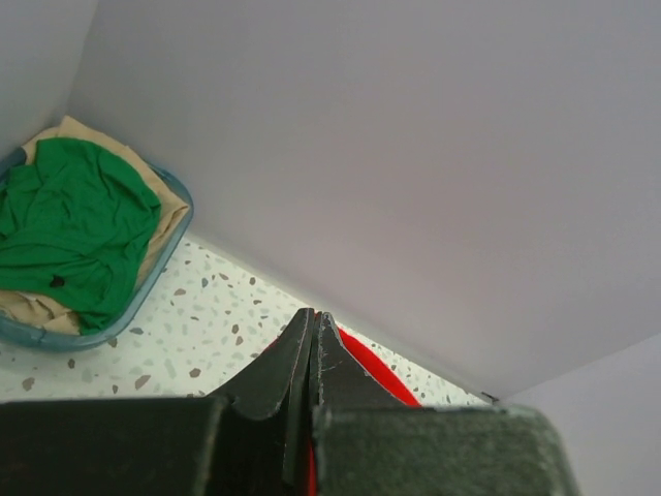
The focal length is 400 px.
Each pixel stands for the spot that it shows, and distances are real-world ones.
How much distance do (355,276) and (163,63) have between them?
0.506 metres

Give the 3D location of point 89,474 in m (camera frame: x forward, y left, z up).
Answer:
(0.030, 0.019, -0.017)

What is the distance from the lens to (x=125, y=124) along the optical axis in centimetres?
65.8

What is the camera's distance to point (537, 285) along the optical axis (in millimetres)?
800

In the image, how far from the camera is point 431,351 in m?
0.985

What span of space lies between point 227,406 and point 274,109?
2.046 feet

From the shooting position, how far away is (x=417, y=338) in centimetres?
95.5

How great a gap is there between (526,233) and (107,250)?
689 mm

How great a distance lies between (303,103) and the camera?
60.2cm

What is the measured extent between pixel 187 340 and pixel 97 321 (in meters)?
0.151

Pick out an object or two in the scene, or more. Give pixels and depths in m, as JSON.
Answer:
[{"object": "teal basket", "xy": [142, 293], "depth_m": 0.568}, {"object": "green t-shirt", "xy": [66, 227], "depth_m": 0.561}]

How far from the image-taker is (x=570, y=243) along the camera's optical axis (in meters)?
0.721

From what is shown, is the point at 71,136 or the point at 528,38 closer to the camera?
the point at 528,38

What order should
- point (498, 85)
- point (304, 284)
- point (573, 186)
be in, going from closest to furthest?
1. point (498, 85)
2. point (573, 186)
3. point (304, 284)

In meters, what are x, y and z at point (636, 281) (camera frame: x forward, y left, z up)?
(0.765, -0.576, -0.058)

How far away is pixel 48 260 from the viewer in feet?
1.728

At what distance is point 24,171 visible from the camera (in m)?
0.564

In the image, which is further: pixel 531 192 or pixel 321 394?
pixel 531 192
